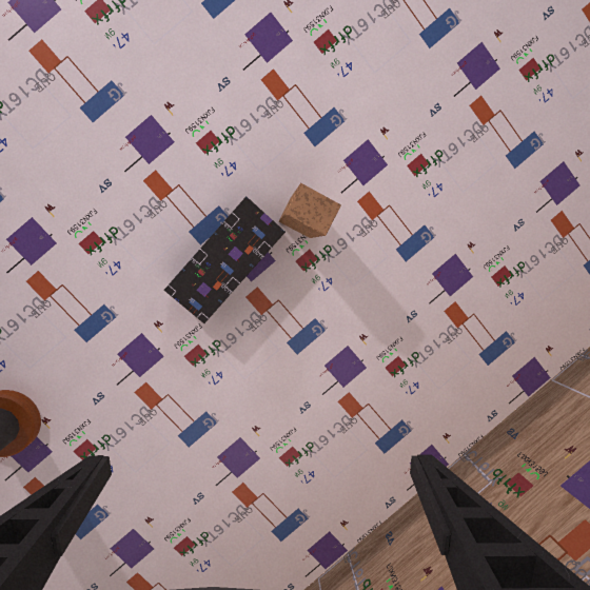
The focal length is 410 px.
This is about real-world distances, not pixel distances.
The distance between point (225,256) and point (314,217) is 5.4 inches.
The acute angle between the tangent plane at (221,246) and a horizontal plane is 0 degrees.
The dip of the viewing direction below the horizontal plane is 82 degrees.
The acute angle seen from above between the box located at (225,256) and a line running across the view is 48 degrees.
